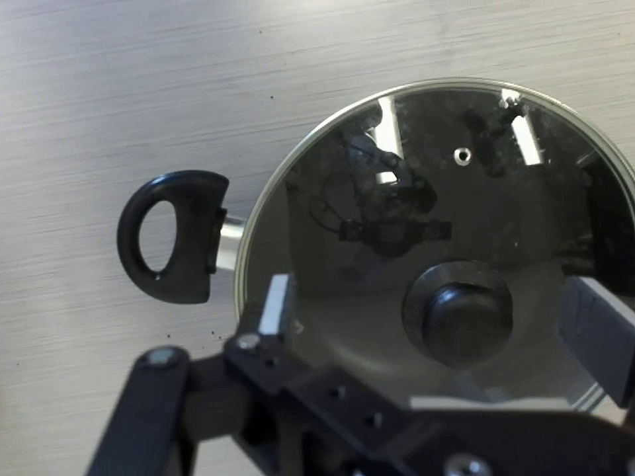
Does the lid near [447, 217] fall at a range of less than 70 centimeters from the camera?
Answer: yes
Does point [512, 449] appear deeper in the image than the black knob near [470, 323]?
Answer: no
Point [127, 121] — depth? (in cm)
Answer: Its depth is about 37.3 centimeters.
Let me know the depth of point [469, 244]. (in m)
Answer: It's 0.282 meters away.
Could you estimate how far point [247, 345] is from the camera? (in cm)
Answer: About 11.3 centimeters from the camera.
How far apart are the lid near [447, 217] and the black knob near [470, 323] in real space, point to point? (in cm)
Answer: My estimate is 6.3 centimeters.
